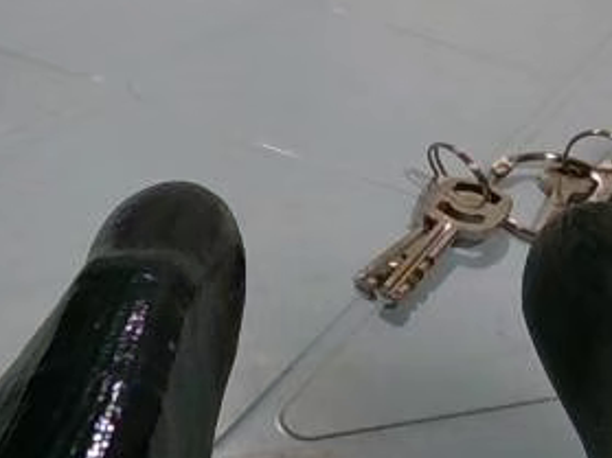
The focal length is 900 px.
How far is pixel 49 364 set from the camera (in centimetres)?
6.8

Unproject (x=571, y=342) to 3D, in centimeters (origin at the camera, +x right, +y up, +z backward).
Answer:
(2.8, -1.2, -9.4)

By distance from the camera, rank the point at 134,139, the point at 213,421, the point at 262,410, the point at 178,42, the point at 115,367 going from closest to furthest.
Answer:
the point at 115,367 < the point at 213,421 < the point at 262,410 < the point at 134,139 < the point at 178,42

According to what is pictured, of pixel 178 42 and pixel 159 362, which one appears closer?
pixel 159 362

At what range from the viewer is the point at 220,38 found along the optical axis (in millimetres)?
314

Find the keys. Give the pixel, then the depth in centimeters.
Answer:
(437, 235), 22.4 centimeters

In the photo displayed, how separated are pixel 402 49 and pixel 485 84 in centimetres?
3.6

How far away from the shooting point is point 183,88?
279 millimetres

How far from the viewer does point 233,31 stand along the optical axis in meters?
0.321

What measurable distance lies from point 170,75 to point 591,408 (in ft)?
0.714

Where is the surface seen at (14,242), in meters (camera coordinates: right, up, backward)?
(-0.067, -0.003, -0.205)

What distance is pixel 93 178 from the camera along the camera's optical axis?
23.1 centimetres

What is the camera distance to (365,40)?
1.094ft

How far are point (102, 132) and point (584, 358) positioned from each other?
184 millimetres

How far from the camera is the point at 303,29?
1.092 ft

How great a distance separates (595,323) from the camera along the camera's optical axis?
3.46 inches

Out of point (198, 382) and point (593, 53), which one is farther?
point (593, 53)

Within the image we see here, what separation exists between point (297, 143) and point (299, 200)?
0.030 meters
